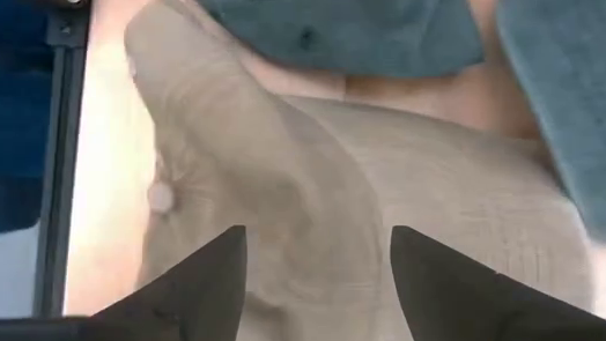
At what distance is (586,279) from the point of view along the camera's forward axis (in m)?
0.175

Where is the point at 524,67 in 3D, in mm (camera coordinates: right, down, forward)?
(95, -44, 163)

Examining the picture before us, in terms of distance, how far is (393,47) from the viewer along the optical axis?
174 mm

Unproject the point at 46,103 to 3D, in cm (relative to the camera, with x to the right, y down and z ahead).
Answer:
(-16.1, -4.2, 22.9)

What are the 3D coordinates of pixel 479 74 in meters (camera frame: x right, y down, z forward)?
(0.088, -0.048, 0.189)

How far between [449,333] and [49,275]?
23.9 cm

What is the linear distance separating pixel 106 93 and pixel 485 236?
0.220 meters

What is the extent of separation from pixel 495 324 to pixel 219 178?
149 mm

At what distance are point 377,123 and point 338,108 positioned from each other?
0.071 feet

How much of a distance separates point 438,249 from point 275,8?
14.0 cm

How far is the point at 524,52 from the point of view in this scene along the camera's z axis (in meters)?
0.163

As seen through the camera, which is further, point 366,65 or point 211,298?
point 366,65

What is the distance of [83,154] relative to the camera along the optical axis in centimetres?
22.0

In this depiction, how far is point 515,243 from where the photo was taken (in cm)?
17.7

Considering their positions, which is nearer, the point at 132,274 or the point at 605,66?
the point at 605,66

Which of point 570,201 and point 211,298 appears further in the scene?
point 570,201

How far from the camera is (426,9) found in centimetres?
16.5

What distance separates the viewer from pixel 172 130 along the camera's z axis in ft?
0.624

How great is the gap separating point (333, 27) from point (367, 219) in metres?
0.092

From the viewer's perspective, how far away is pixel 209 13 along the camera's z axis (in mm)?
190

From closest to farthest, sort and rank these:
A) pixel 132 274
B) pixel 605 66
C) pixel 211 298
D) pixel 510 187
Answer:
1. pixel 211 298
2. pixel 605 66
3. pixel 510 187
4. pixel 132 274

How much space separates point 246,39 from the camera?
18.6cm

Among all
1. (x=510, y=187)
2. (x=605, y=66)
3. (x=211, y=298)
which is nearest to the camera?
(x=211, y=298)
